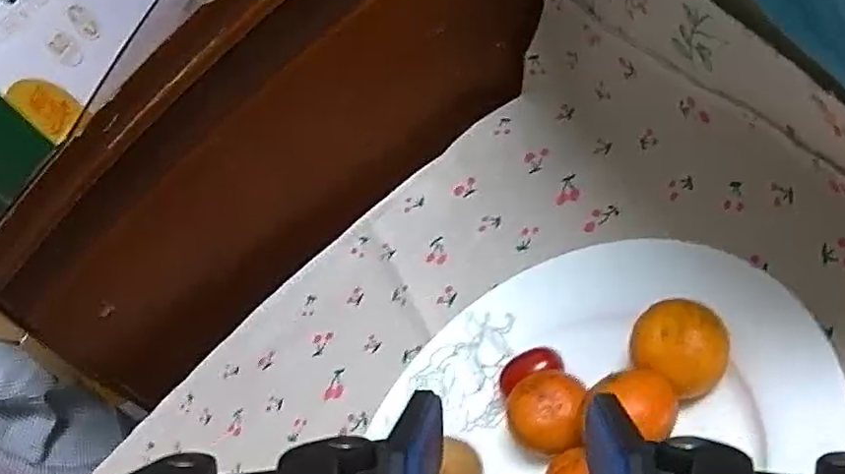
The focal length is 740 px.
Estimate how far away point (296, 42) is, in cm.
37.6
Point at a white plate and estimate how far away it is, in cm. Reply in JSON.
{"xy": [782, 399], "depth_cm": 21.6}
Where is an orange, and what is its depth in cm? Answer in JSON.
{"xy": [683, 341], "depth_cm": 22.9}
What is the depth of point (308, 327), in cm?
40.1
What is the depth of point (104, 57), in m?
0.435
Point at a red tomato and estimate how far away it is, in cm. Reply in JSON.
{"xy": [542, 359], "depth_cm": 27.0}
